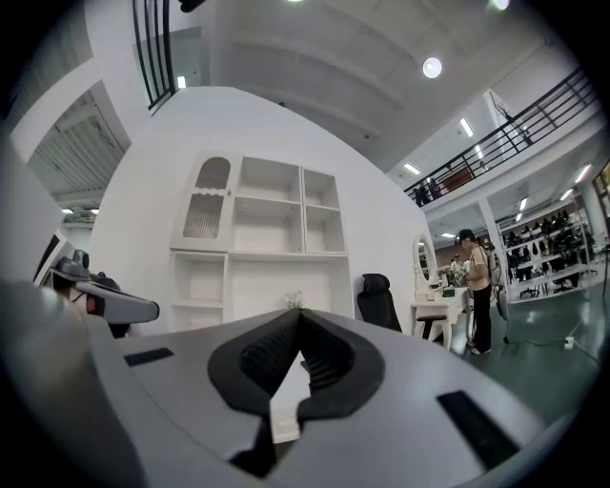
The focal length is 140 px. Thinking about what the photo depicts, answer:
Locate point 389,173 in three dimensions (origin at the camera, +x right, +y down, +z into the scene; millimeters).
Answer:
(3414, -2659, 4913)

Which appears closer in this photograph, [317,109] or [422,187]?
[317,109]

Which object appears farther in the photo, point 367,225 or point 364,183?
point 364,183

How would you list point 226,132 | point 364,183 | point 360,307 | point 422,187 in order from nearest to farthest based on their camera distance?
point 360,307
point 226,132
point 364,183
point 422,187

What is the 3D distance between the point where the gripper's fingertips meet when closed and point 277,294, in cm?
87.4

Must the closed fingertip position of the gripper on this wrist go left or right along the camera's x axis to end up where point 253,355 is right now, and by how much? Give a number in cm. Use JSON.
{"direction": "left", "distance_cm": 1.7}

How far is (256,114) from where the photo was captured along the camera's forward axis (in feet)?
4.147

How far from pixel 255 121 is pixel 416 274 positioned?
8.348 ft

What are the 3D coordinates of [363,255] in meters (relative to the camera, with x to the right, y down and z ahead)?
(0.540, 0.132, 1.226)

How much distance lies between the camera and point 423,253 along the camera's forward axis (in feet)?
5.597

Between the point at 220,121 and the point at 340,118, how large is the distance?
4268mm

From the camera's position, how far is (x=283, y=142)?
1.266 m

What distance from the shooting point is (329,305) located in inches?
39.77

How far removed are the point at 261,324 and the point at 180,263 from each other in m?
0.813

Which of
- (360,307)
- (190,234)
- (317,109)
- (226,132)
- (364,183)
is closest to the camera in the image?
(190,234)

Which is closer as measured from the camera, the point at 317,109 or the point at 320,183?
the point at 320,183

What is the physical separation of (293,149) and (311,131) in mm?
521

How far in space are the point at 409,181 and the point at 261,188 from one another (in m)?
6.014

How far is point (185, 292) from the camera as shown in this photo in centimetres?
66.0

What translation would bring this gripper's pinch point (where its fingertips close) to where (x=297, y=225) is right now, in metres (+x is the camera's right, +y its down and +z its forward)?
(-0.025, -0.151, 0.787)

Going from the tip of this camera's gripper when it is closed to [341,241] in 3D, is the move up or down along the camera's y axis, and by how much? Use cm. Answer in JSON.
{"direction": "up", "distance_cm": 5.0}

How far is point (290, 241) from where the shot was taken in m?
1.020

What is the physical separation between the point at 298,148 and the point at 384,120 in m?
4.651

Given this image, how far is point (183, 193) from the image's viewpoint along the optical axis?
62.4cm

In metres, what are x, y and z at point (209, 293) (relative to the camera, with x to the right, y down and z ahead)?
(-0.573, 0.319, 0.766)

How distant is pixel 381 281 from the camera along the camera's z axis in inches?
44.18

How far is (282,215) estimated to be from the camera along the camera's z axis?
101.5 centimetres
